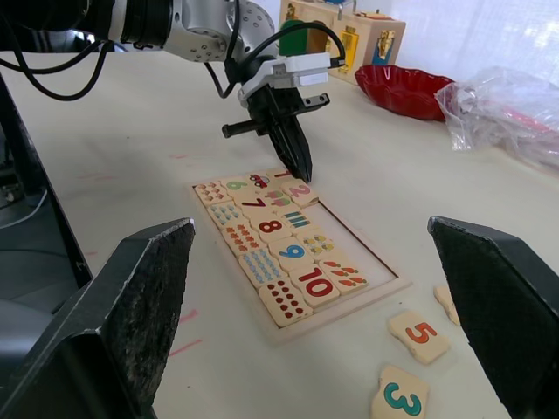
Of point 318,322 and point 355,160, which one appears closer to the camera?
point 318,322

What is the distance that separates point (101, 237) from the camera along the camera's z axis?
277 mm

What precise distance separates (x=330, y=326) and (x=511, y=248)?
0.176m

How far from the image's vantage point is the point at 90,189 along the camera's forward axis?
0.328m

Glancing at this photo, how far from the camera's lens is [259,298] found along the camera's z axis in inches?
9.56

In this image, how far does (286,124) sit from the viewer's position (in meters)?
0.368

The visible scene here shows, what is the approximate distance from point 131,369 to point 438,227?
84 millimetres

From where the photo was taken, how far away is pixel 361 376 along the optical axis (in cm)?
20.5

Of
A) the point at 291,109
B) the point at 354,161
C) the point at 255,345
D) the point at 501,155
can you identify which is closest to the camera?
the point at 255,345

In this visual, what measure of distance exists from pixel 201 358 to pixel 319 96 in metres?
0.293

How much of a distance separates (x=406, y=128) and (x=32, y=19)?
501mm

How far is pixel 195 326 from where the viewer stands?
0.221 m

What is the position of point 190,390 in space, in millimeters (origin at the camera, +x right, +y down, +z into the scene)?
(-48, 103, 188)

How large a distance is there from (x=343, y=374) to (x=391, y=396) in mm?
29

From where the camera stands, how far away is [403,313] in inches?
9.69

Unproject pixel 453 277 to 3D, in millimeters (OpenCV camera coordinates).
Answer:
(47, 19, 89)

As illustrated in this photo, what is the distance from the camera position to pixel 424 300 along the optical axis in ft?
0.853

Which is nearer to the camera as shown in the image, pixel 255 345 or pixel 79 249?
pixel 255 345

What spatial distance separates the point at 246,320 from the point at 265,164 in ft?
0.713

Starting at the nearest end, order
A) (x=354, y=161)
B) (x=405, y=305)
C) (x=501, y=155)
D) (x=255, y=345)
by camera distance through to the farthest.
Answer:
1. (x=255, y=345)
2. (x=405, y=305)
3. (x=354, y=161)
4. (x=501, y=155)

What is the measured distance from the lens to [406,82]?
2.359ft

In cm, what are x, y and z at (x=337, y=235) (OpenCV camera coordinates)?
(5.5, 2.6, 31.1)
